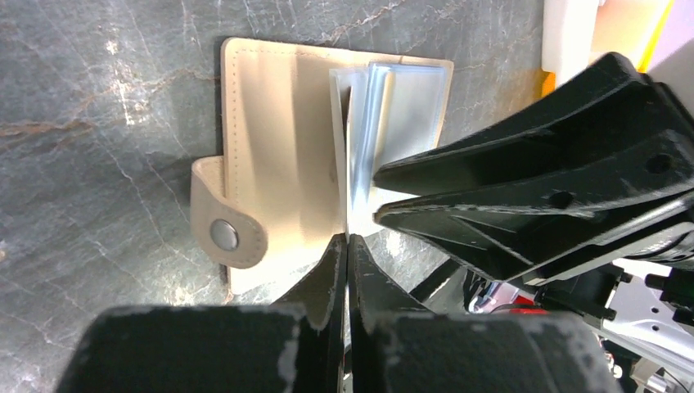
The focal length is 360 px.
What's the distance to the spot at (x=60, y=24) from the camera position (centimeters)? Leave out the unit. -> 8.6
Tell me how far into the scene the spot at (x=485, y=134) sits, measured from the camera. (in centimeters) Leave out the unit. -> 17.2
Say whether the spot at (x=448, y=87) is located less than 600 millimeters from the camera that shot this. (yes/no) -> yes
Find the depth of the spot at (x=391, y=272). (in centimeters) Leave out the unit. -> 27.9
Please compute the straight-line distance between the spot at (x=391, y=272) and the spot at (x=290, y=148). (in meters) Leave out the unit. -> 0.160
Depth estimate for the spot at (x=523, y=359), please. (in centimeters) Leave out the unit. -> 3.1
